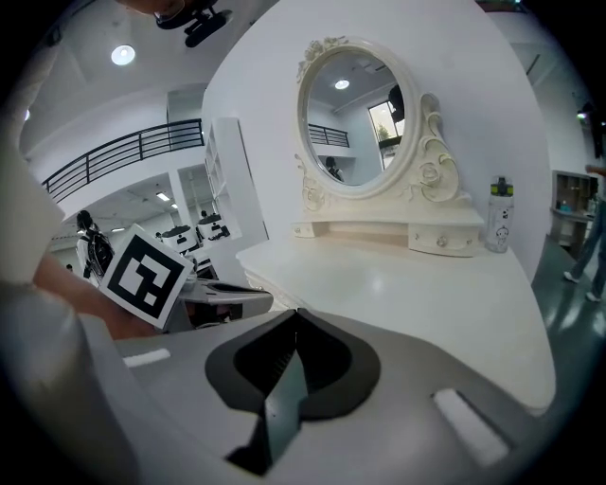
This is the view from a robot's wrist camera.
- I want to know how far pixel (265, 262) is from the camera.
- 512 millimetres
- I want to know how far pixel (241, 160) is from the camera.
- 1163 millimetres
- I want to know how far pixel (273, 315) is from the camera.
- 94 millimetres
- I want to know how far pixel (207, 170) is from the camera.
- 1647 millimetres
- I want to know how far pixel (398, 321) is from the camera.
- 169 millimetres
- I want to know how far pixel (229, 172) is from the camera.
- 1119 millimetres
